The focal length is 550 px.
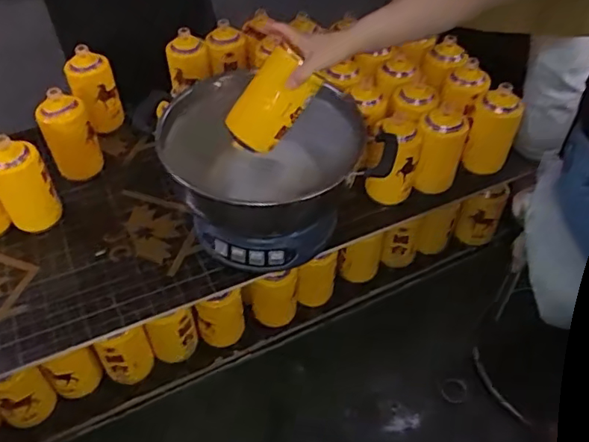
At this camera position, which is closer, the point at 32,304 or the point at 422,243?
the point at 32,304

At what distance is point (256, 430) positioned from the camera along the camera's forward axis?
1146 millimetres

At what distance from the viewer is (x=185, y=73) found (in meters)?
1.212

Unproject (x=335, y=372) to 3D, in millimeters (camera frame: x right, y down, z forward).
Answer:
(88, 327, 1176)

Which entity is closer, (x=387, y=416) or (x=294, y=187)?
(x=294, y=187)

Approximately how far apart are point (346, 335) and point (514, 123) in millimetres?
559

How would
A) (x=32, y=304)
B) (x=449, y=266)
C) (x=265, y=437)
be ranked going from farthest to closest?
(x=449, y=266)
(x=265, y=437)
(x=32, y=304)

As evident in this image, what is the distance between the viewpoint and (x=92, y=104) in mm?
1154

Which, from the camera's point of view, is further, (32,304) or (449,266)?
(449,266)

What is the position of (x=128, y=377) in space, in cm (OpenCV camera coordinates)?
(-30.1, 28.3, 98.8)

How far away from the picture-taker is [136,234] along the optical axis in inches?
39.80

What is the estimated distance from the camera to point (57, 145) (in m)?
1.109

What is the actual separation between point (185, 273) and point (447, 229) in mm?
591

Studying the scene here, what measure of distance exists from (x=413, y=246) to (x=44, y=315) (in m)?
0.742

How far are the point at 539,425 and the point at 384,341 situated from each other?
34.0 cm

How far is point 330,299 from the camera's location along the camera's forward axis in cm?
116.6

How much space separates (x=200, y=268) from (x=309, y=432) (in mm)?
432

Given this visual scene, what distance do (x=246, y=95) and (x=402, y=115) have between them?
1.209 feet

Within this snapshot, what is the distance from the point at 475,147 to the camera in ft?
3.702

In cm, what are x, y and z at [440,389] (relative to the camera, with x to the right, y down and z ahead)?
(30.9, 35.7, 115.9)

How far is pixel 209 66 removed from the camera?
119.6 centimetres

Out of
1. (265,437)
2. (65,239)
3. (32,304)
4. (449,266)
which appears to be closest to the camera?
(32,304)

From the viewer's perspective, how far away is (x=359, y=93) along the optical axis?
109.2 centimetres
